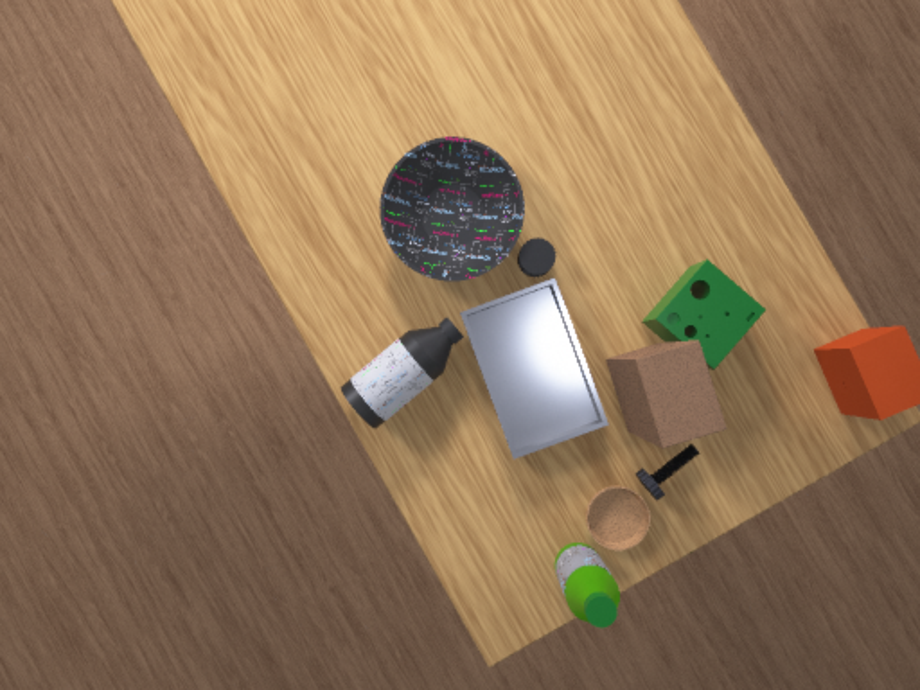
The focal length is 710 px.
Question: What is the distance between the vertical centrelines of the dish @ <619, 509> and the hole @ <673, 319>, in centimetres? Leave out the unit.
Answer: 23.1

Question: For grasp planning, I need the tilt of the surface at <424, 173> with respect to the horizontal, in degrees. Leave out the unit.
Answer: 41

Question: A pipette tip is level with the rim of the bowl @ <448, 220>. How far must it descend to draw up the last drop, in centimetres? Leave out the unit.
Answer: 3.7

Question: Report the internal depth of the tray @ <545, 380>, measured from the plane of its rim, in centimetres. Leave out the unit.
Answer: 2.9

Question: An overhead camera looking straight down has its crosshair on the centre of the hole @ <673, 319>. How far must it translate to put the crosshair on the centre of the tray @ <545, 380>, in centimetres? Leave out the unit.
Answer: 15.8

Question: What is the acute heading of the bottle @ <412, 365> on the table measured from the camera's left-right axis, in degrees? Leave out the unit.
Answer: 40

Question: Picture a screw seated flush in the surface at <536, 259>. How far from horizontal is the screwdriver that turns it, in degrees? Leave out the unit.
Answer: 90

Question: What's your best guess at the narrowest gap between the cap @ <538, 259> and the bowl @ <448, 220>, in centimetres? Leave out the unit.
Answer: 1.3

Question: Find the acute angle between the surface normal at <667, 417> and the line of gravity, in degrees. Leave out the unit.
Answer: 0

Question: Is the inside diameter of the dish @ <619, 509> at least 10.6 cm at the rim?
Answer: No.

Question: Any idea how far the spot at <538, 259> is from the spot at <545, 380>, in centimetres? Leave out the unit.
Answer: 14.0

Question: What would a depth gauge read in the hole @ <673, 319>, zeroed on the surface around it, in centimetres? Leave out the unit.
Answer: 0.4

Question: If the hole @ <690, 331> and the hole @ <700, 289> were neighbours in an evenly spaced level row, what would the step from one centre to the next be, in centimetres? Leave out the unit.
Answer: 4.6

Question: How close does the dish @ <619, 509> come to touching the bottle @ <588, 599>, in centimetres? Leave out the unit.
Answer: 1.0

